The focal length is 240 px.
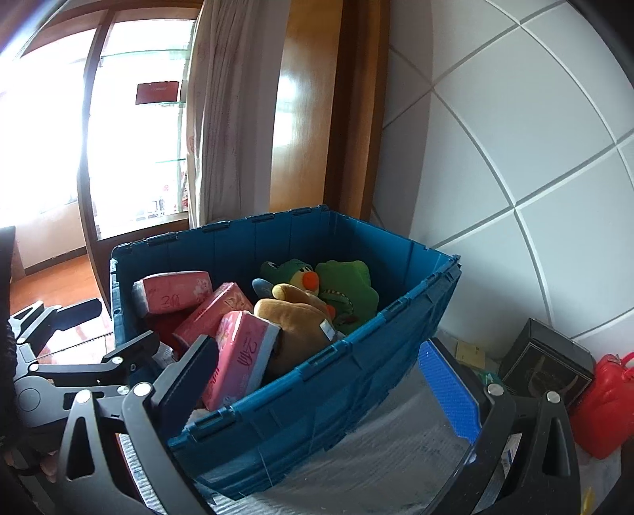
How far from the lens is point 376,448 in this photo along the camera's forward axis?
1.177ft

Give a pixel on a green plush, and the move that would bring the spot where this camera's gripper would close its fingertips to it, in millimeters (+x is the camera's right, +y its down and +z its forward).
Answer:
[345,289], offset (65, 15, 433)

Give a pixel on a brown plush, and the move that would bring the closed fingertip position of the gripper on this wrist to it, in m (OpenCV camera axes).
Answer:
[297,317], offset (-0.022, 0.019, 0.139)

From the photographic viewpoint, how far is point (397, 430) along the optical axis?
1.291 feet

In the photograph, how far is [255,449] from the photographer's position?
14.0 centimetres

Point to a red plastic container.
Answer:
(606, 396)

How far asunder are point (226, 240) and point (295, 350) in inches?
12.82

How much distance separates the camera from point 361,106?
0.60 m

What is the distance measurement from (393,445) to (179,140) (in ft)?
6.02

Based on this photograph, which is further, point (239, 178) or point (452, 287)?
point (239, 178)

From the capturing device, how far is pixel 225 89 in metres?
1.05

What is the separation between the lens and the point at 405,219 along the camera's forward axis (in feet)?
2.39

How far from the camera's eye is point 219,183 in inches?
52.77

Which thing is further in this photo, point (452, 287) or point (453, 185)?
point (453, 185)

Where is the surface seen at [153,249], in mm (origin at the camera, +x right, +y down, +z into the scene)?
(-310, -34, 386)

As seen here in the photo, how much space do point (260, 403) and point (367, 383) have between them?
13.6 centimetres

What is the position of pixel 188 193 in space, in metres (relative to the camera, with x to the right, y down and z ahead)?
(-0.714, -0.413, 1.184)

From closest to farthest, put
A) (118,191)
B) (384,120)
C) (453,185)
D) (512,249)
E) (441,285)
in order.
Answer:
1. (441,285)
2. (512,249)
3. (453,185)
4. (384,120)
5. (118,191)

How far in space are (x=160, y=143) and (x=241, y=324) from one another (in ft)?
5.21

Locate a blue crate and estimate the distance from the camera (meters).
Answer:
[337, 396], 0.199 meters

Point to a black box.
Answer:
(543, 365)

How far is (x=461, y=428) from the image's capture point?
0.07 m
